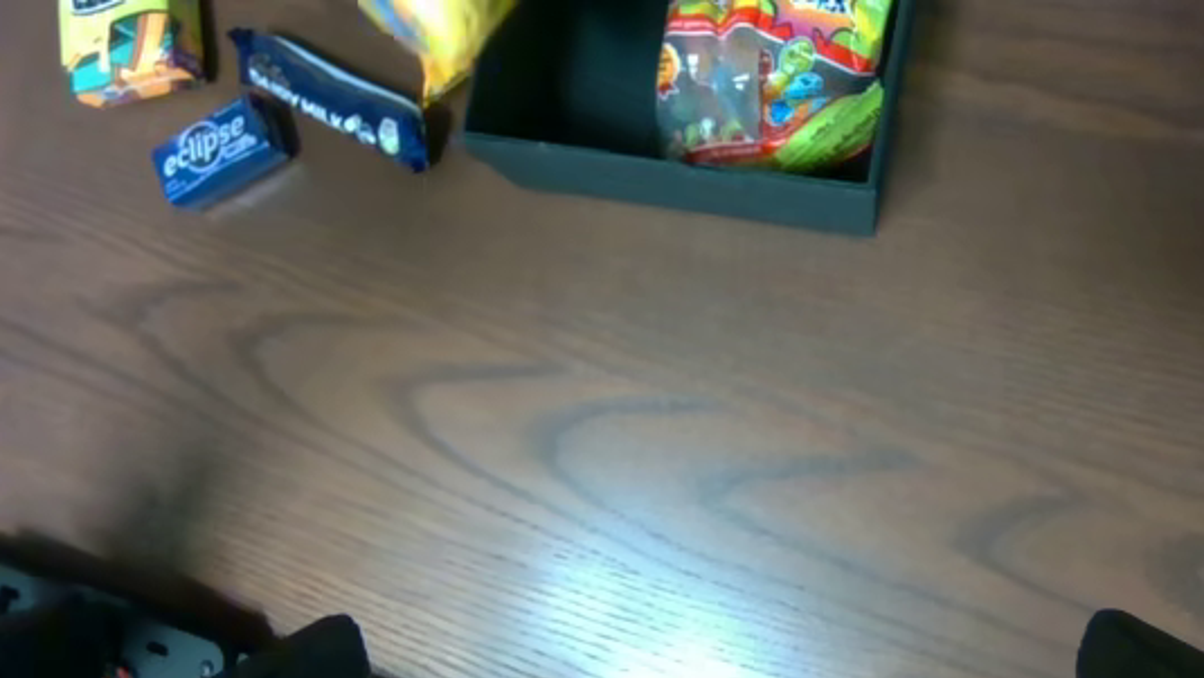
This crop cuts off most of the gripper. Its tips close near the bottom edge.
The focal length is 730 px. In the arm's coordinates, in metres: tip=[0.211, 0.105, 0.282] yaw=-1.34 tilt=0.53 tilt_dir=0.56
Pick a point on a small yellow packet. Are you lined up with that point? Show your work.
Small yellow packet: pixel (460, 34)
Going straight down, the gripper lands at: (815, 507)
Gap right in the image ≈ -0.184 m
Gap up in the image ≈ 0.248 m
Image right, in the arm's axes = (cos(yaw), sin(yaw)) = (cos(-1.34), sin(-1.34)) = (0.229, -0.973)
Image up, in the arm's axes = (-sin(yaw), cos(yaw)) = (0.973, 0.229)
Move = gap right · image right + gap up · image up = -0.184 · (0.229, -0.973) + 0.248 · (0.973, 0.229) = (0.199, 0.236) m
Goal = tip + move = (0.211, 0.105) + (0.199, 0.236) = (0.410, 0.341) m
Length of the move = √(0.199² + 0.236²) = 0.309 m
Lined up (within 0.02 m)? 0.309 ≥ 0.02, so no
